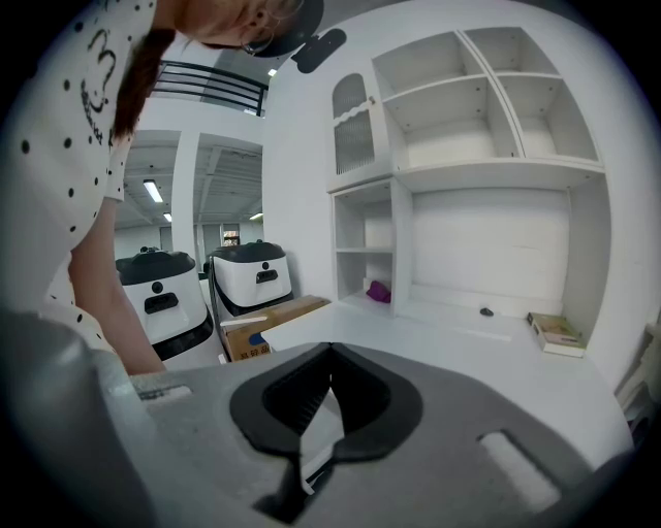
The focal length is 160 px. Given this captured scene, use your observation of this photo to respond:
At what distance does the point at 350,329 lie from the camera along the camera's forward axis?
483mm

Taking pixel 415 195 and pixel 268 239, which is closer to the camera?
pixel 415 195

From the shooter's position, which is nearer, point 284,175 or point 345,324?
point 345,324

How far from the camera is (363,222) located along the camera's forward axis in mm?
807

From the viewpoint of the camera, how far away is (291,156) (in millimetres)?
1193

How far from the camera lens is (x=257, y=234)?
632.9 centimetres

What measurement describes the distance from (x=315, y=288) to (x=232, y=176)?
118.55 inches

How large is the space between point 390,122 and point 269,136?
1.735 meters

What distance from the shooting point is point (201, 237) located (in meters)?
5.043

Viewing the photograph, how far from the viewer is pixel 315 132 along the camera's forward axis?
95.2 cm

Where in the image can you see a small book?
(558, 333)

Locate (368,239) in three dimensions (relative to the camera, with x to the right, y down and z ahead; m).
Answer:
(0.187, -0.128, 0.824)

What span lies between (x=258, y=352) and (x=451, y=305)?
0.934 m

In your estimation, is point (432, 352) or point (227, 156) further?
point (227, 156)

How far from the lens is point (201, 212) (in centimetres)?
410.2

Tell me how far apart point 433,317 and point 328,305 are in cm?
42.0

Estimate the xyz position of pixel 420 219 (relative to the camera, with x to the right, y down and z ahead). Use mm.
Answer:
(387, -197, 626)

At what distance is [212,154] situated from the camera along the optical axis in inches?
63.36
